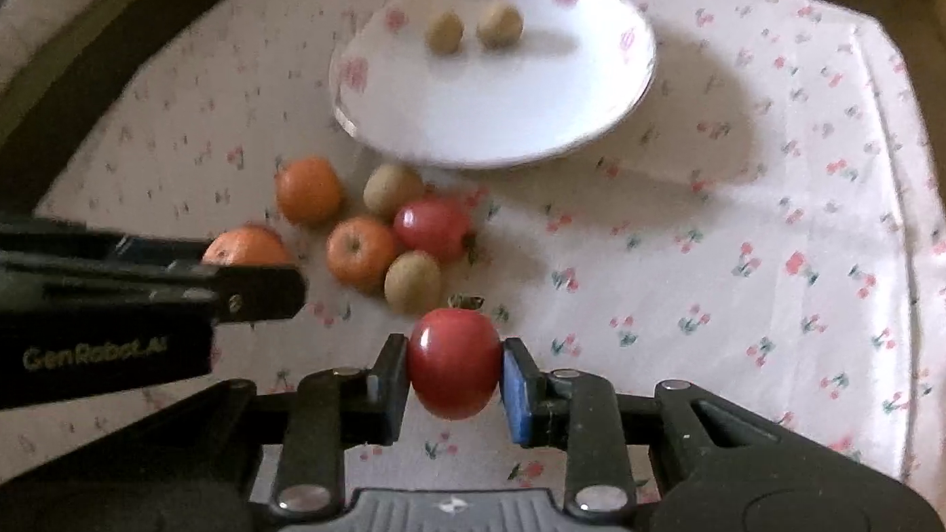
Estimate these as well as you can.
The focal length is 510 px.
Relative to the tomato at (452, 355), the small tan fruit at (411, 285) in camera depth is farther.
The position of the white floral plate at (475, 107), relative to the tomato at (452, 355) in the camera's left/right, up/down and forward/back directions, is 1.3 centimetres right, 10.3 centimetres up and 14.9 centimetres forward.
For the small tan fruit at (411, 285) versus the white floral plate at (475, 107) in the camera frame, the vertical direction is down.
